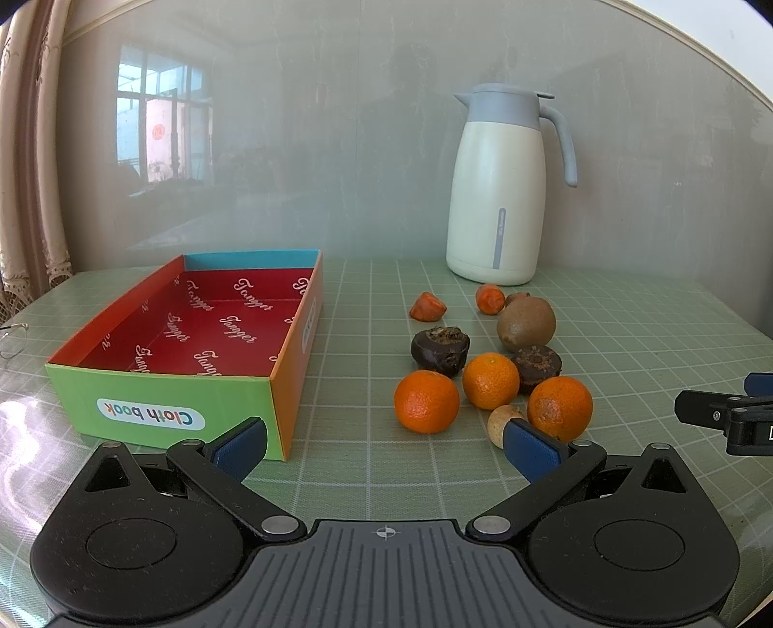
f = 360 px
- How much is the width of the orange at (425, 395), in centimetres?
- Approximately 3.9 cm
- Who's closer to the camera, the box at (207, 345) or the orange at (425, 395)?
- The orange
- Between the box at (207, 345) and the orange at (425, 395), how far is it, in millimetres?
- Approximately 201 mm
